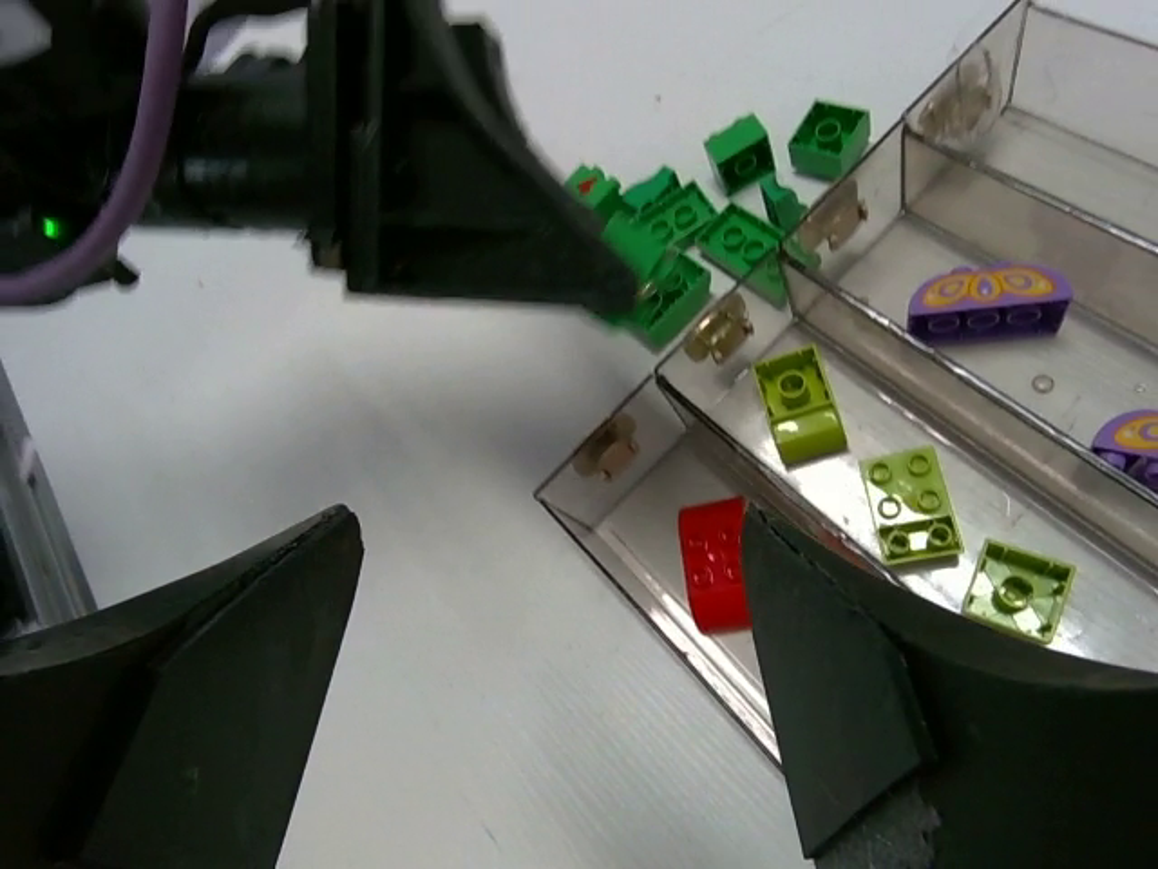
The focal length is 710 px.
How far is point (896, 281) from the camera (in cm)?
36.0
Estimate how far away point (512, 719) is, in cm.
36.2
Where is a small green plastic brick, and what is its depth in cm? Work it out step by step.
Position in the image: (918, 529)
Edges: (898, 452), (924, 559)
Span in pixels = √((924 − 898)² + (559 − 452)²) = 110 px
Real span ≈ 4.7 cm
Depth = focal length × real span ÷ span in pixels = 710 × 4.7 ÷ 110 = 30.3 cm
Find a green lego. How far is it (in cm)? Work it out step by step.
Position in the image: (829, 140)
Edges: (821, 178), (836, 106)
Span in pixels = √((836 − 821)² + (178 − 106)²) = 74 px
Real span ≈ 4.1 cm
Depth = focal length × real span ÷ span in pixels = 710 × 4.1 ÷ 74 = 39.3 cm
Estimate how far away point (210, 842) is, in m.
0.091
